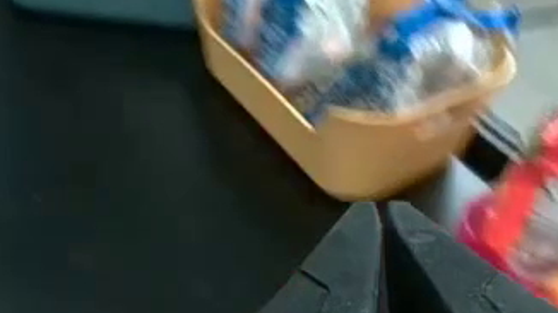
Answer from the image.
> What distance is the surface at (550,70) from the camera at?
The depth is 203.7cm.
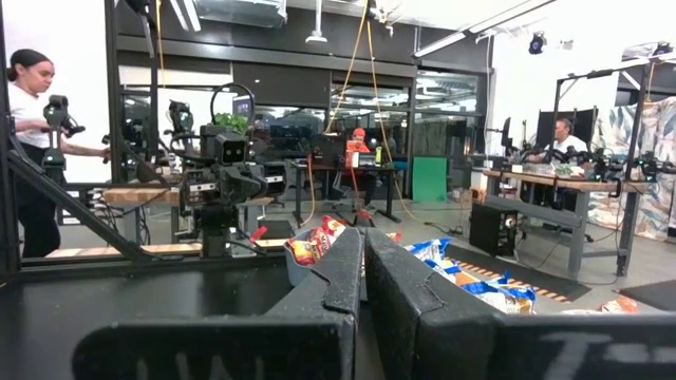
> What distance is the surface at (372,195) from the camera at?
The depth is 515.2cm.
